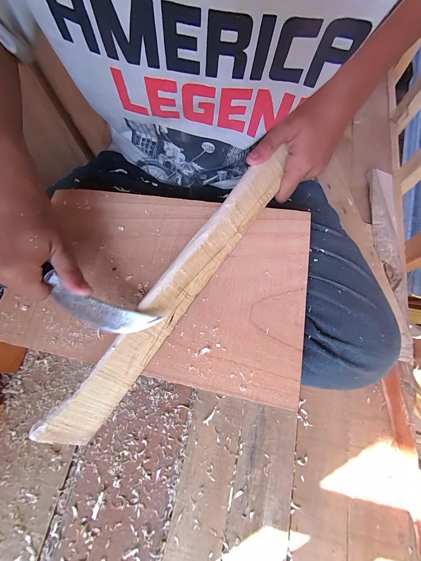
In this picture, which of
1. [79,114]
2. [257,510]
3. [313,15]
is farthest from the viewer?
[79,114]

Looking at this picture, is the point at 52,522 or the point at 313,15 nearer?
the point at 313,15

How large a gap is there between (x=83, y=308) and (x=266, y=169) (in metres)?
0.239

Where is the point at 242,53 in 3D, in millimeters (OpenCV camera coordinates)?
(27, -190, 201)

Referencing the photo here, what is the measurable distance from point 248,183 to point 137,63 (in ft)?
0.478

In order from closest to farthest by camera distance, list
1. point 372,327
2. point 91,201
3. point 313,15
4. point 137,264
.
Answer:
1. point 313,15
2. point 372,327
3. point 137,264
4. point 91,201

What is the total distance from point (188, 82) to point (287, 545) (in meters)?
0.612

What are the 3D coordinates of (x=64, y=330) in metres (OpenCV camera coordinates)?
(-0.153, 0.052, 0.253)

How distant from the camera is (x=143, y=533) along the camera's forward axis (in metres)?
0.370

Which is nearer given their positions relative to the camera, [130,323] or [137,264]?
[130,323]

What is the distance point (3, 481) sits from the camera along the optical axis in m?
0.393

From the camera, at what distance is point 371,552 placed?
354 millimetres

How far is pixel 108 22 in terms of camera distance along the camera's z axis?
190mm

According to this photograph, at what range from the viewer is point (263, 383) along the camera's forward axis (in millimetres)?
217

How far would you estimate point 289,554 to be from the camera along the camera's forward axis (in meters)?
0.356

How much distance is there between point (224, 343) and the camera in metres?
0.233

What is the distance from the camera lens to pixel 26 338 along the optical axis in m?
0.252

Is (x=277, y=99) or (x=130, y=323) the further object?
(x=277, y=99)

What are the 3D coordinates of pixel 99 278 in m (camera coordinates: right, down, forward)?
(-0.125, -0.003, 0.272)

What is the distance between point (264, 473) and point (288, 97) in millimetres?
515

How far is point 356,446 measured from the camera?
39.9cm

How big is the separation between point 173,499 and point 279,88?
568mm

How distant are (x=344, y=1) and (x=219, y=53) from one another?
9.4cm
